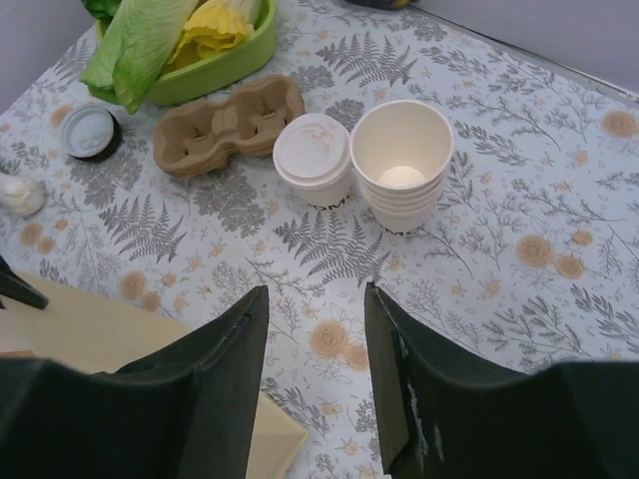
Q1. How far from the camera would you say point 182,21 is?
A1. Approx. 21.2 inches.

Q2. How far does point 533,214 sit from point 182,21?
A2. Approx. 20.9 inches.

Q3. is point 496,372 behind point 392,335 depth-wise
True or false?
A3. False.

Q4. Point 242,349 nearer to the lens than point 533,214? True or false?
A4. True.

